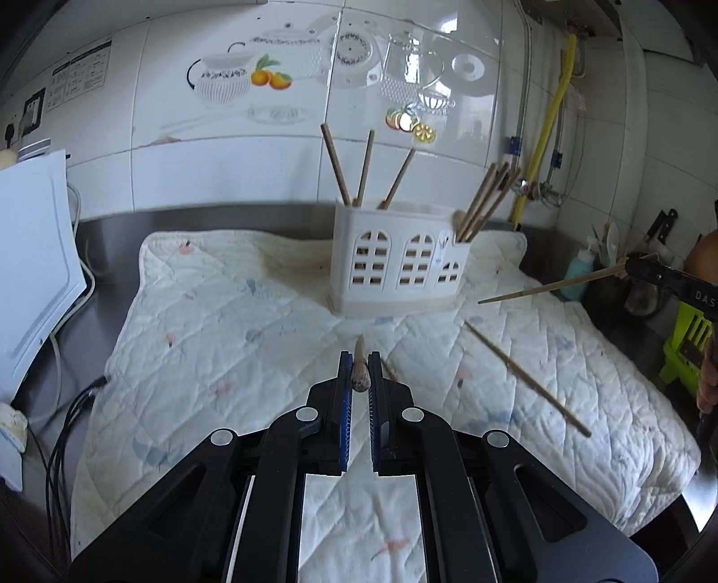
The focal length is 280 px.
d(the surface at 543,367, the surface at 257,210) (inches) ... 19
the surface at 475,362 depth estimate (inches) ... 12
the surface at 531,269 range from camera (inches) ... 25
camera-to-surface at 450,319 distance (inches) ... 15
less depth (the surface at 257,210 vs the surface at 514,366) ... surface at 514,366
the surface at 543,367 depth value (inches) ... 12
